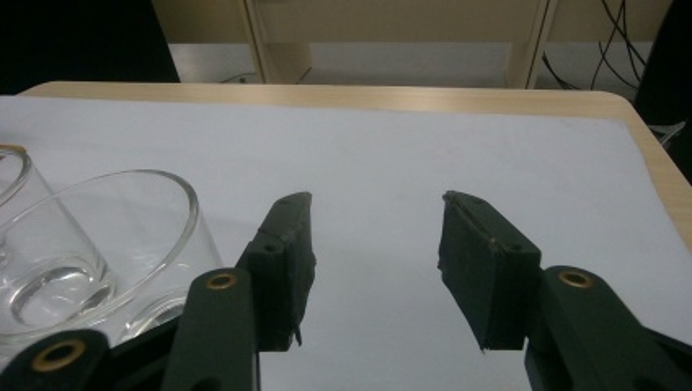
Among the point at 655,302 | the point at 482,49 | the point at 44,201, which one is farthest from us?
the point at 482,49

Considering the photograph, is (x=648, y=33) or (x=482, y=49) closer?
(x=648, y=33)

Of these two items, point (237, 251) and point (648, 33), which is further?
point (648, 33)

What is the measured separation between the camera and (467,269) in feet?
0.276

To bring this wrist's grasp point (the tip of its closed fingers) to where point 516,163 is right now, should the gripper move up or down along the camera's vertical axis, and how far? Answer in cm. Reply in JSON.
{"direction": "up", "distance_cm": 3.1}

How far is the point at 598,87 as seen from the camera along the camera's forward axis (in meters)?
1.683

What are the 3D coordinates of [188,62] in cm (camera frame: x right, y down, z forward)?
(-112.9, -96.0, 253.3)

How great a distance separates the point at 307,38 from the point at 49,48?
3.057ft

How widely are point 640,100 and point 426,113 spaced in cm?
120.7

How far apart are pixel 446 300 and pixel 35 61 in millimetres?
1314

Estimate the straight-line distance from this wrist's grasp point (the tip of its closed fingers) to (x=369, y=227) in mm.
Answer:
113

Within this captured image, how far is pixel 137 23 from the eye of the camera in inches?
49.25

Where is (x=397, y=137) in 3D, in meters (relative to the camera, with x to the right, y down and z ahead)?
(0.044, -0.050, 0.303)

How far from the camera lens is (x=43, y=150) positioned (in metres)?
0.344

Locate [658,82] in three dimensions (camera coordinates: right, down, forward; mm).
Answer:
(958, -350, 1080)

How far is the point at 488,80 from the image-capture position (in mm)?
1903

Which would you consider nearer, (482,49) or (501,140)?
(501,140)

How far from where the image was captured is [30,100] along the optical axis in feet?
1.479

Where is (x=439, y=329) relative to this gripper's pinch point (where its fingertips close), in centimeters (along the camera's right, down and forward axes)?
(3.6, 5.8, 5.7)

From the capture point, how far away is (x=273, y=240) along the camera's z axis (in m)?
0.078

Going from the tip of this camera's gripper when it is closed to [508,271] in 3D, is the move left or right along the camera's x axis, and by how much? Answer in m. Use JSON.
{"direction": "right", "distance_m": 0.024}

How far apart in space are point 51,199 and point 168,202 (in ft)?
0.142

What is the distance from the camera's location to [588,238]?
0.666ft

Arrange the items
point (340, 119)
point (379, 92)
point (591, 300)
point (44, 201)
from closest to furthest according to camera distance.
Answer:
1. point (591, 300)
2. point (44, 201)
3. point (340, 119)
4. point (379, 92)

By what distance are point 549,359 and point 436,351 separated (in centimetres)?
10.3

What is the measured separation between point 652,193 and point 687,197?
0.144 ft

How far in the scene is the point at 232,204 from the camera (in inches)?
10.03
